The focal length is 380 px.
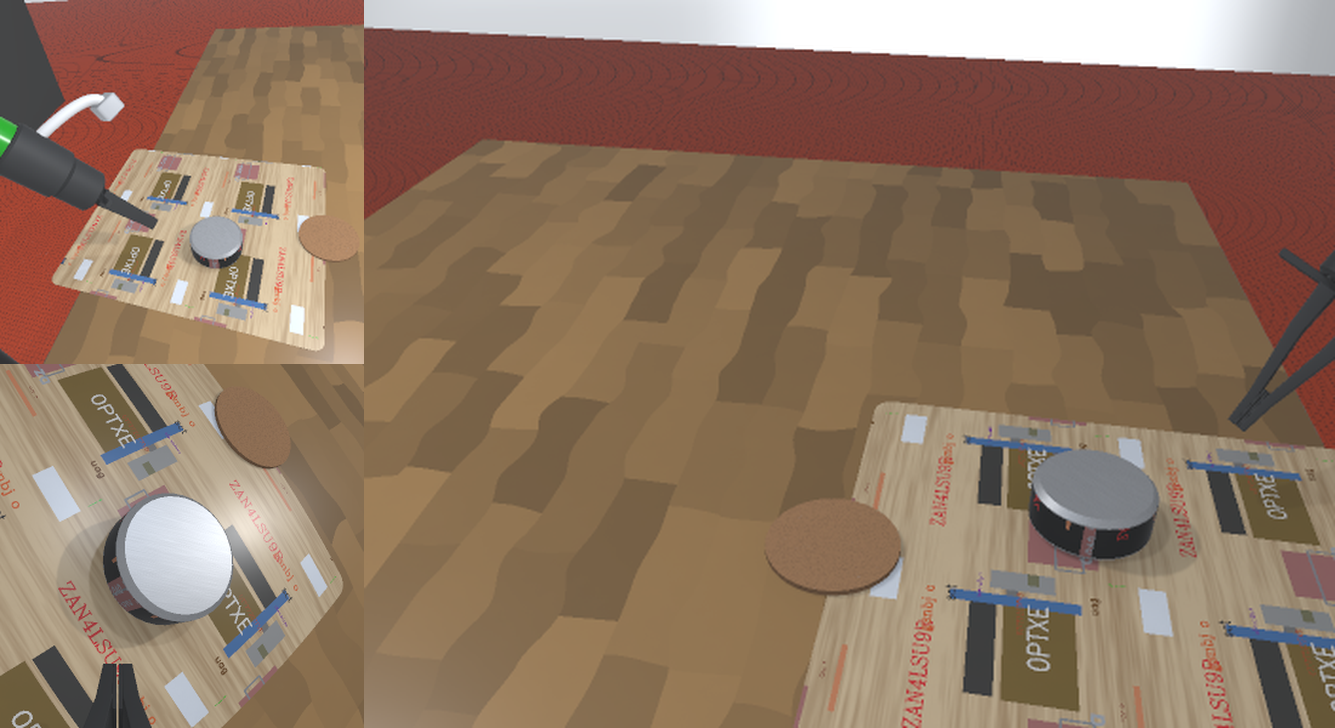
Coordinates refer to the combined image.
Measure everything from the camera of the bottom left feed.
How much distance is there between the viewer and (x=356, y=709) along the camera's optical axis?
0.336 metres

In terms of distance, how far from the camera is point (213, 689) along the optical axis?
26.7 centimetres

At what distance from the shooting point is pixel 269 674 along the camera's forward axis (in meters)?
0.294

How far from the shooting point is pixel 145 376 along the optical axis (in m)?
0.316

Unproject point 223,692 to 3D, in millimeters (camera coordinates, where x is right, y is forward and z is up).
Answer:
(33, 270, -108)

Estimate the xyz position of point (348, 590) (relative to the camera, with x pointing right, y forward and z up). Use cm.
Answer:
(17.2, 36.9, -4.6)

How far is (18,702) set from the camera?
202 millimetres

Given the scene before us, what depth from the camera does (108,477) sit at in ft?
0.888

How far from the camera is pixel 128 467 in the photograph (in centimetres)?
28.1

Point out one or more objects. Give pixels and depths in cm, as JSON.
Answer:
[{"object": "can", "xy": [168, 560], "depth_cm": 23.6}, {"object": "coaster", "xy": [253, 427], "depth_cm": 35.6}]

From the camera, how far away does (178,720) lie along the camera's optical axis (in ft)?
0.814
